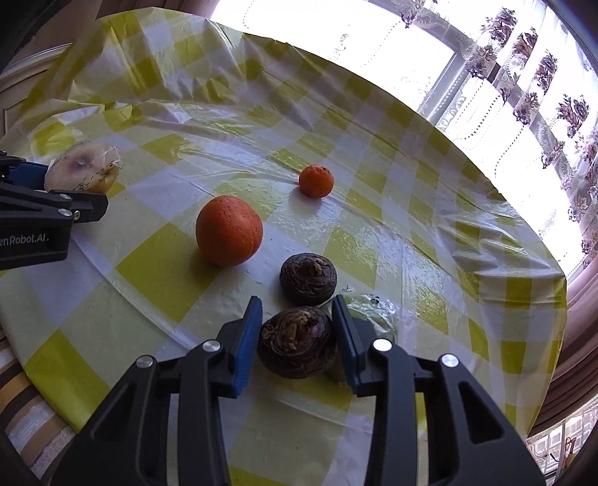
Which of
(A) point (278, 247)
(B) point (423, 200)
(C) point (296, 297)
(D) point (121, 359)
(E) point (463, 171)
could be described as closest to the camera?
(D) point (121, 359)

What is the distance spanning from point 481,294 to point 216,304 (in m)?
0.396

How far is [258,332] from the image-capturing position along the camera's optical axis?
10.6 cm

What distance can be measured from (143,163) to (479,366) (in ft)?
1.430

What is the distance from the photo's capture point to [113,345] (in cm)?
8.3

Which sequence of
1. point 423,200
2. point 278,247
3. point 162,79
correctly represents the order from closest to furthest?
1. point 278,247
2. point 162,79
3. point 423,200

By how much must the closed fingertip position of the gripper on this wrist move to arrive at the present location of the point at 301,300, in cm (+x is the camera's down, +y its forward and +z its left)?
(-0.2, 1.6, -0.1)

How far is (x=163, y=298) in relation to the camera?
0.379 feet

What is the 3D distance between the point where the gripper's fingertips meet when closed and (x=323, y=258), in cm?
4.8

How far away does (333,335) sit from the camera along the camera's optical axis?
10.4 centimetres

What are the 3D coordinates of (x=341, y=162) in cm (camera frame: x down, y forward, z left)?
(-14.4, 37.2, -7.3)

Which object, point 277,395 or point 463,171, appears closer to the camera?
point 277,395

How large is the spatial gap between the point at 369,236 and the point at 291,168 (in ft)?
0.418

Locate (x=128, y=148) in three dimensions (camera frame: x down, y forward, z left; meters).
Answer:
(-0.105, 0.181, 0.181)

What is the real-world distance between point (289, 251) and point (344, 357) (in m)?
0.111

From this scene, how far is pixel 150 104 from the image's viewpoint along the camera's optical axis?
9.12 inches

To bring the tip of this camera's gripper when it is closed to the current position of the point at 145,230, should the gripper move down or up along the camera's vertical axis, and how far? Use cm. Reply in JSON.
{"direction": "up", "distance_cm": 4.8}

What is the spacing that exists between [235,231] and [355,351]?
0.091 meters

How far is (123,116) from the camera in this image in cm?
20.5

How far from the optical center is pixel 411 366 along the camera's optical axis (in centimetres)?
6.3

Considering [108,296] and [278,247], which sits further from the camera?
[278,247]

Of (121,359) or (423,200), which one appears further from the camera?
(423,200)

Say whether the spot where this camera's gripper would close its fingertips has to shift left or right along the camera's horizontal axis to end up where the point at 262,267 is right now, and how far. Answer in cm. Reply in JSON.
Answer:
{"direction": "left", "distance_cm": 2.6}

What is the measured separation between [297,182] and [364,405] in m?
0.233

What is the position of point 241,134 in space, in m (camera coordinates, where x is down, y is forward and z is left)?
(-0.159, 0.296, 0.081)

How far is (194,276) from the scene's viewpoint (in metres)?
0.134

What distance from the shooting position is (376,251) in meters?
0.237
